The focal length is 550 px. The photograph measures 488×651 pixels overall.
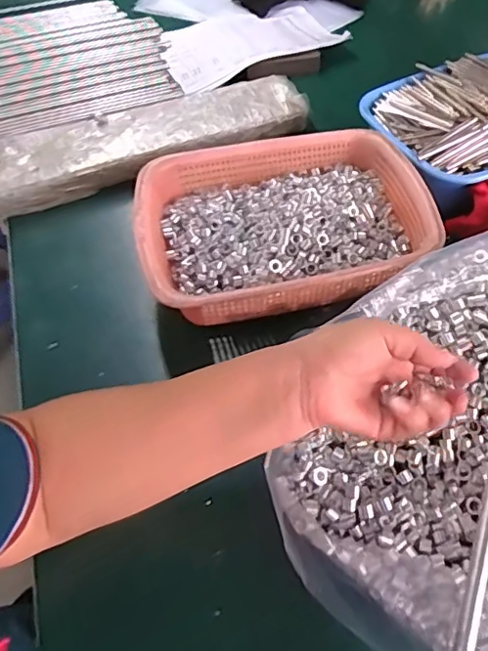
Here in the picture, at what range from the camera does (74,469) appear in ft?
1.31

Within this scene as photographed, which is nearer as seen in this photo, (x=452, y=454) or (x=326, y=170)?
(x=452, y=454)

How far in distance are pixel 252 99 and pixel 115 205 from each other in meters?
0.23

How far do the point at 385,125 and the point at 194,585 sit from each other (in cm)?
51.0

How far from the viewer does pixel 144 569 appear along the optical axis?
0.45 meters

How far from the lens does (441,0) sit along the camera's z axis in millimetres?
971

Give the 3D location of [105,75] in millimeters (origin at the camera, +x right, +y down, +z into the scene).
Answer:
(-187, -342, 745)

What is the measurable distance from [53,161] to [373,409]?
0.49 m

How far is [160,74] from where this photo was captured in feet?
2.48

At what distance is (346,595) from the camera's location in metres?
0.38

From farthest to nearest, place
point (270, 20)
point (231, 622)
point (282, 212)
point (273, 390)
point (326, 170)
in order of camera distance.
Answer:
point (270, 20)
point (326, 170)
point (282, 212)
point (231, 622)
point (273, 390)

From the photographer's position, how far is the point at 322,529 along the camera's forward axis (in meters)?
0.42

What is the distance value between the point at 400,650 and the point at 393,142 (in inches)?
19.05

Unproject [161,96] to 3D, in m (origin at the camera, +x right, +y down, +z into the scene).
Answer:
(-0.111, -0.315, 0.739)

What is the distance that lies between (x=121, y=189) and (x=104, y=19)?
46.3 cm

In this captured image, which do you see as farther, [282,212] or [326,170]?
[326,170]

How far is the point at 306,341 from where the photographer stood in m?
0.39

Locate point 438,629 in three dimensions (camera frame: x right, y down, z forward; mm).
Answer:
(127, 192, 371)

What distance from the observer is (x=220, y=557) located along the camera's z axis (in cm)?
44.7

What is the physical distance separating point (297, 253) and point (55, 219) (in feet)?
0.98

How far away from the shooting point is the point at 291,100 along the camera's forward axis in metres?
0.71

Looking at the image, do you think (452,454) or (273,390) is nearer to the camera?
(273,390)

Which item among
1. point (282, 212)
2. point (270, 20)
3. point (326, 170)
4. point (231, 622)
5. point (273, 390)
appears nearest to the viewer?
point (273, 390)
